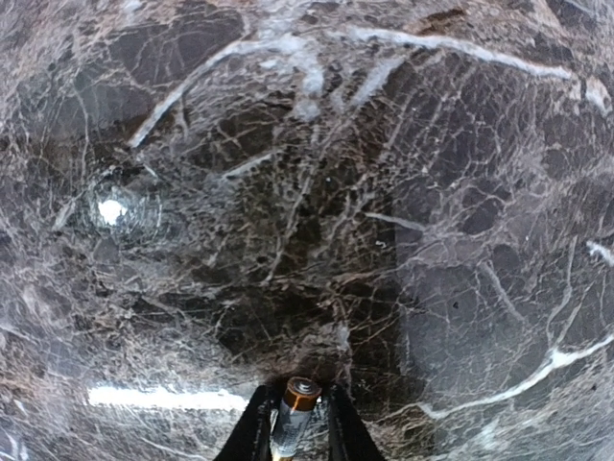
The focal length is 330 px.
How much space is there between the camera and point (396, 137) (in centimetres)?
8.3

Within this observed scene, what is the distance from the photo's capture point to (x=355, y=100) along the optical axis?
0.081 m

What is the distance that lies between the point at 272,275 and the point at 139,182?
0.046 metres

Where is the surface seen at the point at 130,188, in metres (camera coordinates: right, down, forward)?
(-0.047, -0.012, 0.084)

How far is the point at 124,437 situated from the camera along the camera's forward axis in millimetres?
100

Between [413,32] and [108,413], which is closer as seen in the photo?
[413,32]

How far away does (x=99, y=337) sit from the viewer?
9.2cm

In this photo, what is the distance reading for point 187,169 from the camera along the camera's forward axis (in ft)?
0.275

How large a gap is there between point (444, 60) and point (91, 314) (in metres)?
0.134

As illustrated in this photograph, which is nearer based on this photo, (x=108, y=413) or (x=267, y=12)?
(x=267, y=12)

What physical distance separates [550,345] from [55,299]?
0.180 metres

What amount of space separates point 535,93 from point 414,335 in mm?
87

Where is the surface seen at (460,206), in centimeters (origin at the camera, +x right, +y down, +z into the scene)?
(4.6, -0.7, 8.6)

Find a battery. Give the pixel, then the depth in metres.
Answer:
(295, 412), 0.076 metres

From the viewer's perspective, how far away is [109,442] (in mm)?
100

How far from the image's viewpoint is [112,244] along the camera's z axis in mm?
87

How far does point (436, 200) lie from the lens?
0.280 ft
